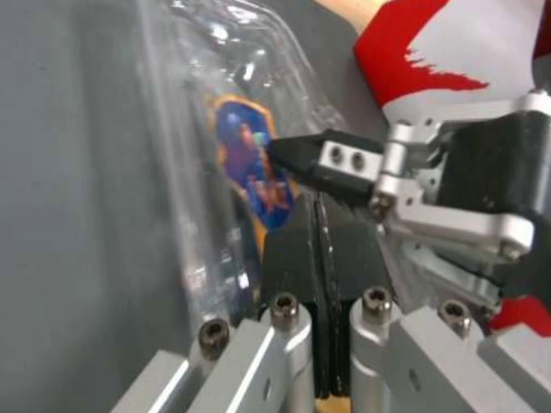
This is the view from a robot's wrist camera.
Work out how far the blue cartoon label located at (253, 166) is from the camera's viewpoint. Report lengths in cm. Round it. 18 cm
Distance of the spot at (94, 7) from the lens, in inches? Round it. 7 in
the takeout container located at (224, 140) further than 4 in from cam Yes
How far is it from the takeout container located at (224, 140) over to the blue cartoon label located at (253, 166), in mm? 17 mm
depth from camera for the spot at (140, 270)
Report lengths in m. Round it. 0.14 m
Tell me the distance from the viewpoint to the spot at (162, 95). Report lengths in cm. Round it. 18 cm
